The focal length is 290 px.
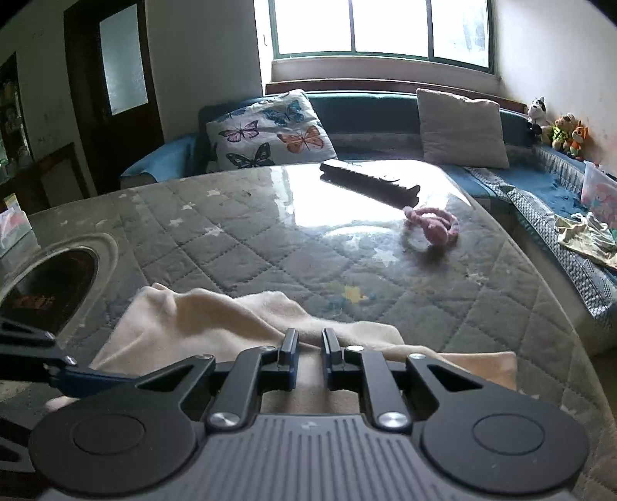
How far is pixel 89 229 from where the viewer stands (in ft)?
1.271

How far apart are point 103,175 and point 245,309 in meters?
2.741

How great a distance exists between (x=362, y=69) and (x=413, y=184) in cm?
223.3

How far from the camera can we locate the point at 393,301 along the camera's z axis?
0.726 feet

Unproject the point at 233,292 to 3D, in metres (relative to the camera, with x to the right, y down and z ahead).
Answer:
(-0.065, 0.021, 0.243)

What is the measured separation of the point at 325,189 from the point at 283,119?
123.0 centimetres

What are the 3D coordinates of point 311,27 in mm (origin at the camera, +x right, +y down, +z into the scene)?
(30, -2096, 1845)

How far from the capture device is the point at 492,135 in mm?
1378

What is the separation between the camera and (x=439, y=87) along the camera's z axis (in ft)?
6.027

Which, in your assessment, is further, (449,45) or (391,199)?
(449,45)

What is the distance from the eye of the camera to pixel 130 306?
0.609 ft

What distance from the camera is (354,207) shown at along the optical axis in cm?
35.1

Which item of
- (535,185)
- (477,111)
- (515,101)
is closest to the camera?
(535,185)

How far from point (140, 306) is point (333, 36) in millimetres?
2685

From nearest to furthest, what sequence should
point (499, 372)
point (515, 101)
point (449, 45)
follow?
point (499, 372) → point (515, 101) → point (449, 45)

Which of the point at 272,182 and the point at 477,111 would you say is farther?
the point at 477,111

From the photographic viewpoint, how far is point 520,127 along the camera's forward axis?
139.6 cm

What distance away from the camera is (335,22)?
180.0cm

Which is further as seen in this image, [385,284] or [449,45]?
[449,45]

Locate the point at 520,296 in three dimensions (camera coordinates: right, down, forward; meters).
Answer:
(0.194, 0.027, 0.208)

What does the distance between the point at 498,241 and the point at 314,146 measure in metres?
1.289

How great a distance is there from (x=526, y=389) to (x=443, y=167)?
157.1cm

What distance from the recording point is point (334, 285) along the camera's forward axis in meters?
0.242
